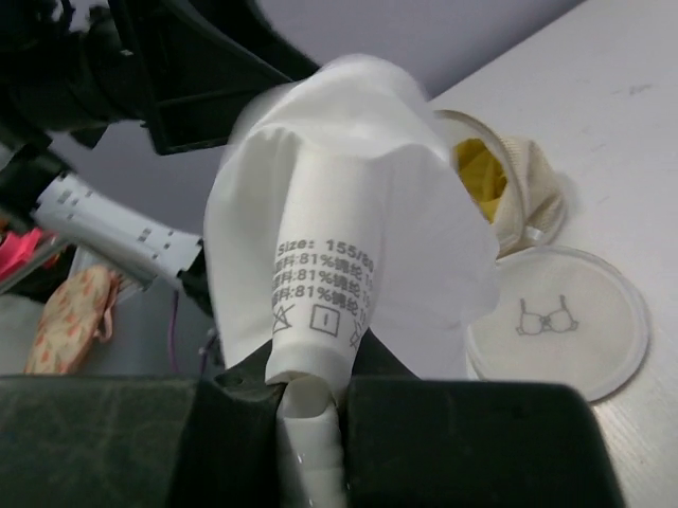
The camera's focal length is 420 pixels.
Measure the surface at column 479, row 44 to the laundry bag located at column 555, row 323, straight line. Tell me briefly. Looks like 0.556 m.
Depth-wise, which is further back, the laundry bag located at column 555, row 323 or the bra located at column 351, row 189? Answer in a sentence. The laundry bag is further.
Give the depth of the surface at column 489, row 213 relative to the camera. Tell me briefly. Maybe 0.459 m.
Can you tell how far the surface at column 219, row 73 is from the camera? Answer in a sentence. It's roughly 0.198 m from the lens.
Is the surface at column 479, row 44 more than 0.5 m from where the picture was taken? yep
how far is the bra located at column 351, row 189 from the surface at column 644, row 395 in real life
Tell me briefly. 0.367 m
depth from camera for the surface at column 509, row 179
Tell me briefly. 0.434 m, roughly.
